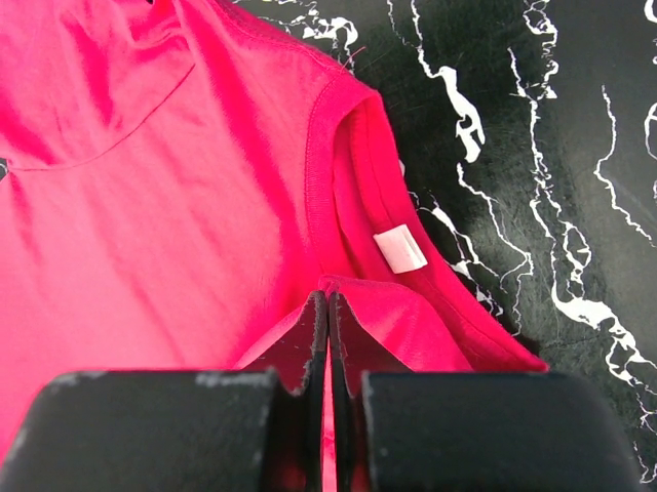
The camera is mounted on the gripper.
The offset in depth of the surface at (181,46) relative to the surface at (621,46) is two inches.
The offset in depth of the surface at (58,105) relative to the surface at (475,125) is two inches.
The surface at (79,93) lies at roughly ten inches from the camera.
The picture puts the surface at (153,55) at a depth of ten inches.
A straight line from the surface at (153,55) to the surface at (58,105) would be three inches long.
The distance between the lens and the surface at (414,227) is nine inches.
